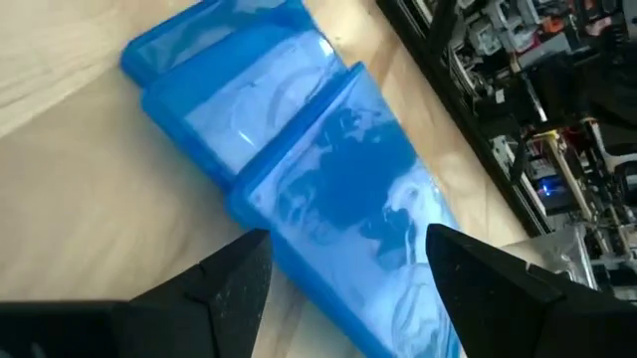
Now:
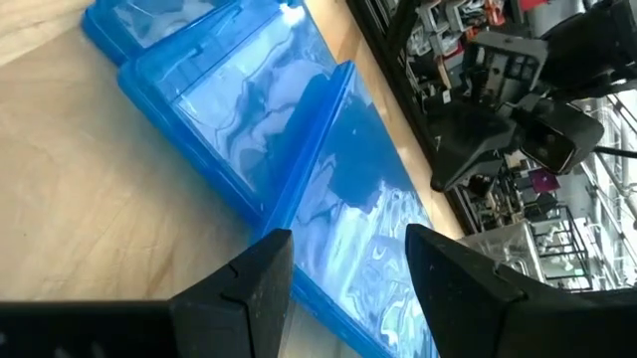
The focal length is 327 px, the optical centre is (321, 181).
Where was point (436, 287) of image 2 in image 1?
on the gripper
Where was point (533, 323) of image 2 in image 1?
on the gripper
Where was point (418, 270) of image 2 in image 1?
on the gripper
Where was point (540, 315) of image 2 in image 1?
on the gripper
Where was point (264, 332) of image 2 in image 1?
on the gripper
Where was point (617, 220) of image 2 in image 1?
out of view
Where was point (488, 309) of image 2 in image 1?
on the gripper
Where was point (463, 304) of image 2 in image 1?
on the gripper
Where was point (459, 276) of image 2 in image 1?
on the gripper
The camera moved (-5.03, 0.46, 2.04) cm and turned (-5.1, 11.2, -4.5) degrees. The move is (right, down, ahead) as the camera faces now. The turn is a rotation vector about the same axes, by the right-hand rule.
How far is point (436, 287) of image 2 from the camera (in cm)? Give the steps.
Match in image 1: it moves with the camera, so can't triangulate
Estimated depth ~ 8.6 cm
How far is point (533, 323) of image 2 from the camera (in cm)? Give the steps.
Match in image 1: it moves with the camera, so can't triangulate
Estimated depth ~ 5.3 cm
